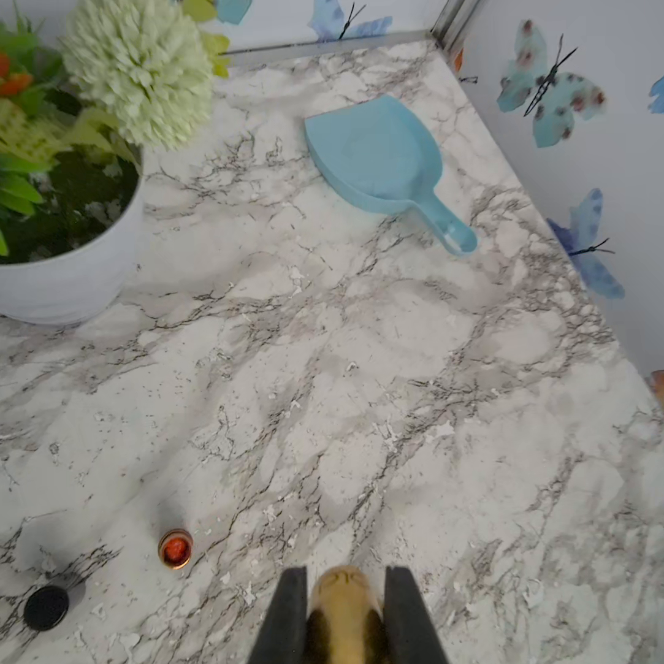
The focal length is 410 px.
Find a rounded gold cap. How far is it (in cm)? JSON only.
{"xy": [344, 628], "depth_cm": 7.3}
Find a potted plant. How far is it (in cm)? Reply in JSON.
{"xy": [41, 275], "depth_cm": 19.7}
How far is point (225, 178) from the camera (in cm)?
36.9
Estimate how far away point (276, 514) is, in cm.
30.4
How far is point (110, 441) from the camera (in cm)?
27.8
